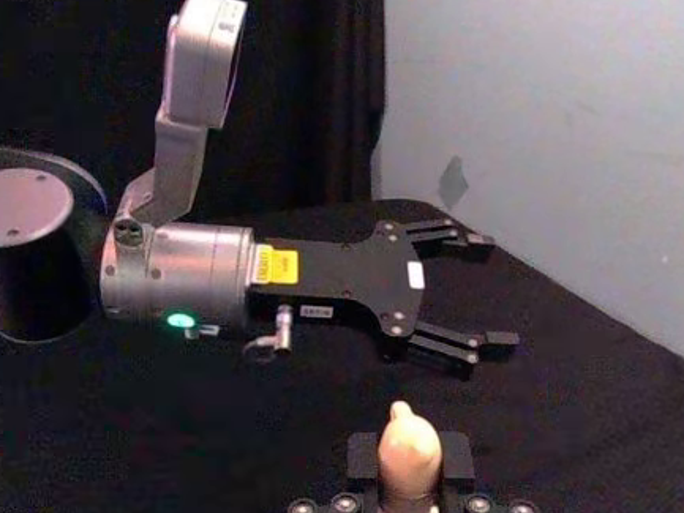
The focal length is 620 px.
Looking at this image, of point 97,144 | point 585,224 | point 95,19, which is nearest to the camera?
point 585,224

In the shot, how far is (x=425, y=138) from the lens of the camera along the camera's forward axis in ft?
2.801

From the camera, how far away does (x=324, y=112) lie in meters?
0.945

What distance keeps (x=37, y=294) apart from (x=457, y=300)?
388 mm

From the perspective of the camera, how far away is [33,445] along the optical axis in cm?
39.9

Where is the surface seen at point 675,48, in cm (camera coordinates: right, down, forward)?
(26.6, -16.7, 47.9)

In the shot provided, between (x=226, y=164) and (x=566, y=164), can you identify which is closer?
(x=566, y=164)

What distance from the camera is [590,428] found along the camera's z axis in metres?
0.427

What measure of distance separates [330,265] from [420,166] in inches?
21.95

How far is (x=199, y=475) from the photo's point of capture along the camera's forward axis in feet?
1.250

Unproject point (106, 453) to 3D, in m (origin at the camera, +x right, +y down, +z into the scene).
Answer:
(-0.146, 0.123, 0.396)

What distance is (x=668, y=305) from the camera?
521 millimetres

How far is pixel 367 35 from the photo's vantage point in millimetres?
904

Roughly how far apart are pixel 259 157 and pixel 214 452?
63.0 cm

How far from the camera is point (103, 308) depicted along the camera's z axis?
1.081ft

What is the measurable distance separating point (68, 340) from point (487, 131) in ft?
1.614

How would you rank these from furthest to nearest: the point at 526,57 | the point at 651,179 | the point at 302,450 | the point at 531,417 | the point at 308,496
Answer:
the point at 526,57, the point at 651,179, the point at 531,417, the point at 302,450, the point at 308,496

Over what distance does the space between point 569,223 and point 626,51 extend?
17.4 cm

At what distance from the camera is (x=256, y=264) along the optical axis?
0.346 metres

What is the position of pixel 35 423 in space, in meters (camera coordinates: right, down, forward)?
(-0.200, 0.110, 0.418)

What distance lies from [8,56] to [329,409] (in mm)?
645

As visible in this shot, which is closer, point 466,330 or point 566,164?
point 466,330

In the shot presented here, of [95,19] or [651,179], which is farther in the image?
[95,19]
